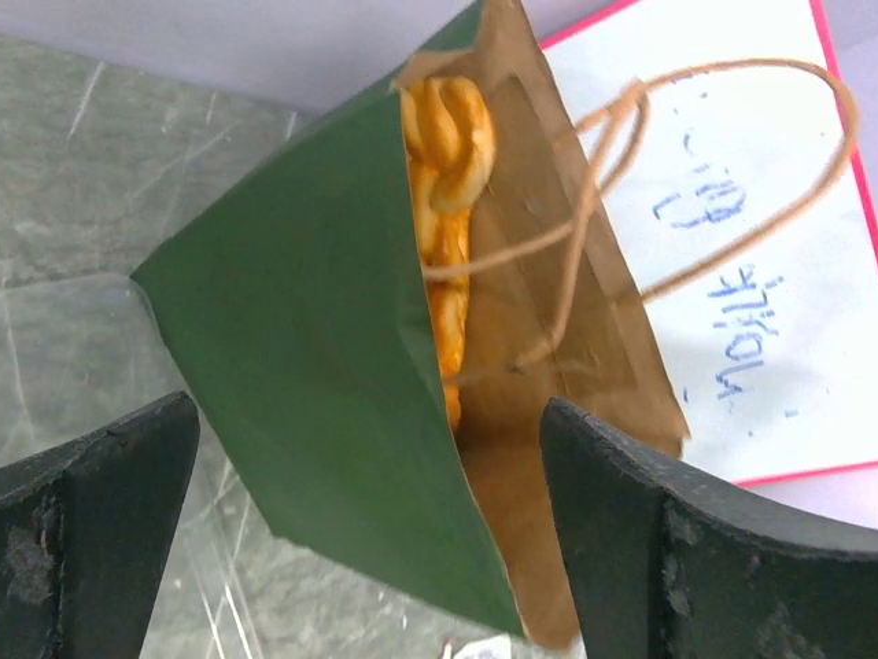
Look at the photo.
> How should I move, left or right, to get my gripper in line with the bag @ <317, 371>?
left
> Would moving the gripper 30 centimeters in its pointing direction leave it still before the braided loaf @ <443, 137>?
no
> How much more forward travel do the fingers need to be level with the bag @ <317, 371>, in centimeters? Roughly is fine. Leave out the unit.
7
> I need to line up with the braided loaf @ <443, 137>. How far sideways, in centimeters? Roughly is fine.
right: 3
